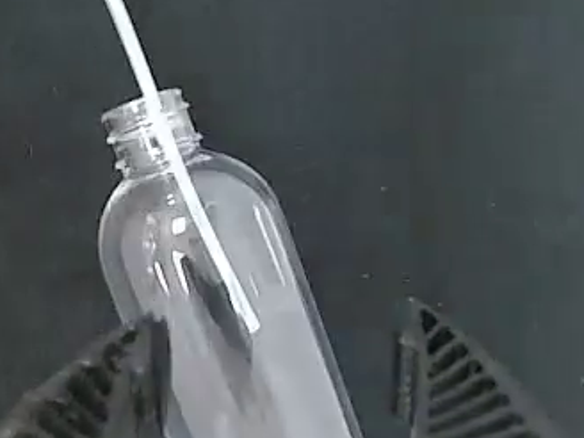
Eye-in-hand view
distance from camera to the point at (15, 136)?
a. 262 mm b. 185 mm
b
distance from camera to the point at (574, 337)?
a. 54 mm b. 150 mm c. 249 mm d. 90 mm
c
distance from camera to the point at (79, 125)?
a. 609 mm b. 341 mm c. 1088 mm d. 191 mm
d
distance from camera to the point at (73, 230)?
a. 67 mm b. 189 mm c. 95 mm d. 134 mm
b
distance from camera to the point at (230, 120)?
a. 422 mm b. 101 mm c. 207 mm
c
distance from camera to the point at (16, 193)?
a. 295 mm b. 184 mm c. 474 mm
b
